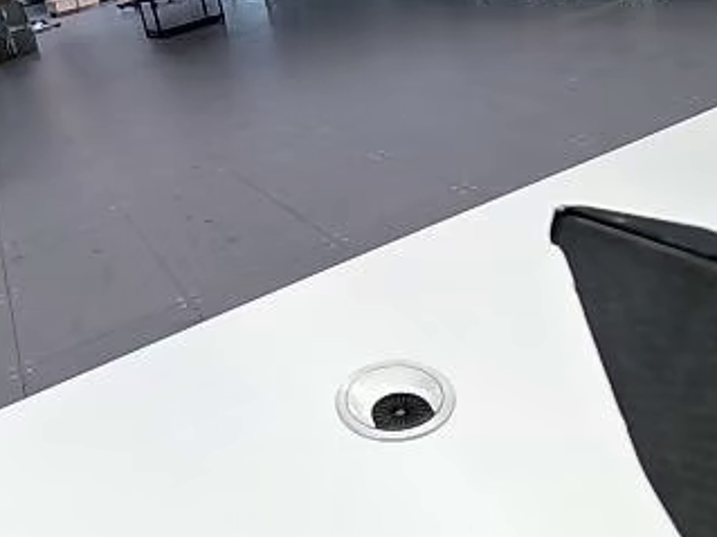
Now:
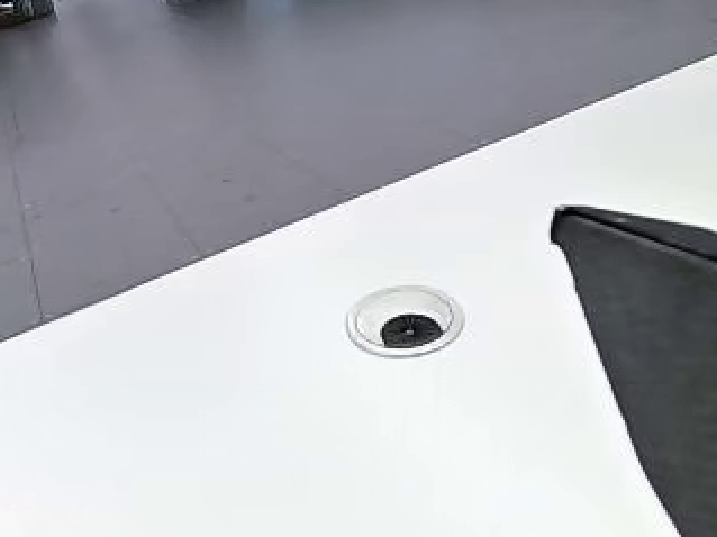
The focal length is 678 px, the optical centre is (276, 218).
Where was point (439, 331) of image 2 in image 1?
[430, 412]
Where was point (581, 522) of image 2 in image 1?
out of view
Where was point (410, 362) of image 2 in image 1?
[402, 445]
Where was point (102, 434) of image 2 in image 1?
[91, 520]
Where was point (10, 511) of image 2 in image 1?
out of view
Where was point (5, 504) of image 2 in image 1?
out of view
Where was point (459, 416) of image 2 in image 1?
[455, 502]
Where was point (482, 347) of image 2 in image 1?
[475, 425]
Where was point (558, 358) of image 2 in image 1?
[551, 439]
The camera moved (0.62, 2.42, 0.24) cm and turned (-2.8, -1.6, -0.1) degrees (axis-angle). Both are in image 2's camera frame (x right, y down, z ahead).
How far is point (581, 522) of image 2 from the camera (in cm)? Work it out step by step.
In image 1: out of view, so can't triangulate
Estimated depth ~ 26.0 cm
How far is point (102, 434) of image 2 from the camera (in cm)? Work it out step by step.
In image 1: (91, 520)
Lens distortion: small
With the camera's turn undone = (91, 520) rotated by (2.8, 1.6, 0.1) degrees = (114, 479)
Shift in y = 479 - 434 = 45 px
Pixels from centre = 479 - 218 = 261 px
Depth = (focal length * move down - pixels from centre * move ahead) / shift = (678 * 2.42 - 261 * 0.24) / 45 = (1640.76 - 62.64) / 45 = 1578.12 / 45 = 35.1 cm
